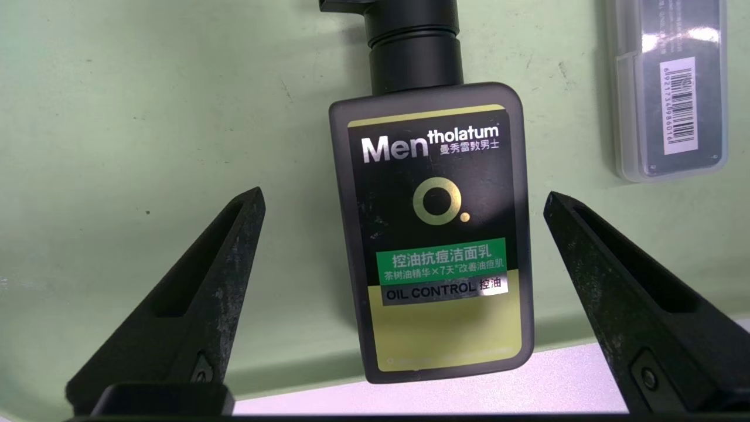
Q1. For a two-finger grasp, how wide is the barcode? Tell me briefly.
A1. Something like 1.3cm.

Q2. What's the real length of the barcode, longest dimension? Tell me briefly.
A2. Looks like 3.4cm.

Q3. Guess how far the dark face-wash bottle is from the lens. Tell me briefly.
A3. Roughly 12.5cm from the viewpoint.

